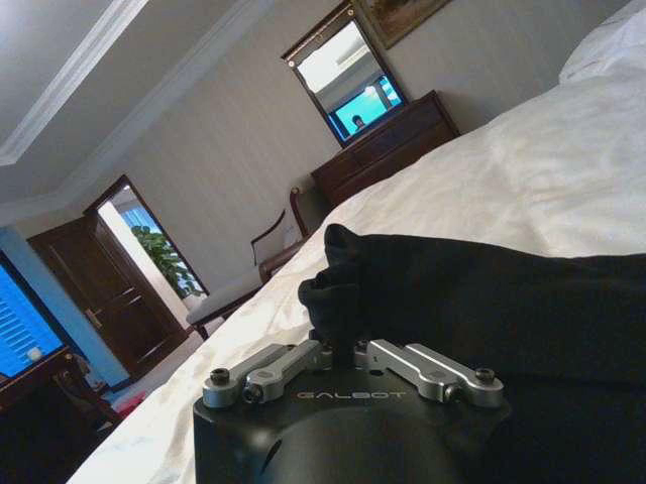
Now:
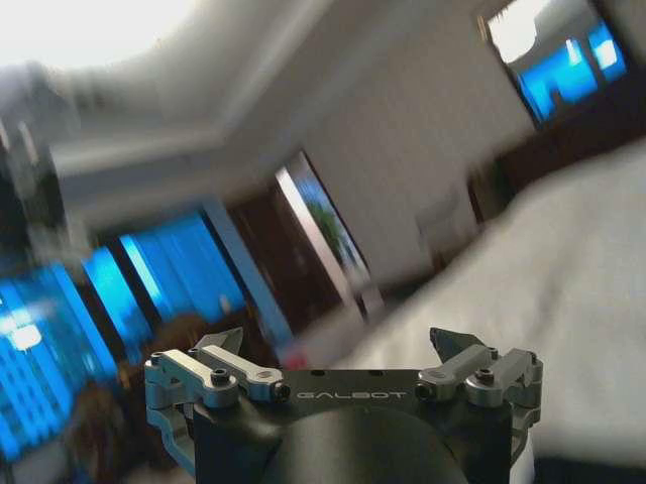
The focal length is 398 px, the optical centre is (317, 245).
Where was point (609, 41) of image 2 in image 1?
[389, 84]
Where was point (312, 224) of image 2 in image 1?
[142, 253]
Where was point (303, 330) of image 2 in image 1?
[141, 369]
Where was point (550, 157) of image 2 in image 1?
[356, 176]
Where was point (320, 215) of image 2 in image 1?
[151, 243]
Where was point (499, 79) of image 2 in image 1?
[310, 108]
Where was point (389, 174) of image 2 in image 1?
[218, 197]
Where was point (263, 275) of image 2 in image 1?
[87, 316]
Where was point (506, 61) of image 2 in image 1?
[313, 90]
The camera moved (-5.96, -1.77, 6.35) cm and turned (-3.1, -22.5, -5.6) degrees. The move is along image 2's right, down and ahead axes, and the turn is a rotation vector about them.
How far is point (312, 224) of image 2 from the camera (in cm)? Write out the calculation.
Same point in image 1: (142, 253)
Lens distortion: small
Without the rotation = (142, 253) rotated by (3.1, 22.5, 5.6) degrees = (309, 223)
Parallax in x = 309 - 312 = -3 px, too small to triangulate
Depth by eye ~ 542.3 cm
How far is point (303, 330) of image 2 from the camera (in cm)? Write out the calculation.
Same point in image 1: (141, 369)
Lens distortion: small
Without the rotation = (141, 369) rotated by (3.1, 22.5, 5.6) degrees = (300, 327)
Parallax in x = 300 - 303 = -3 px, too small to triangulate
Depth by eye ~ 516.7 cm
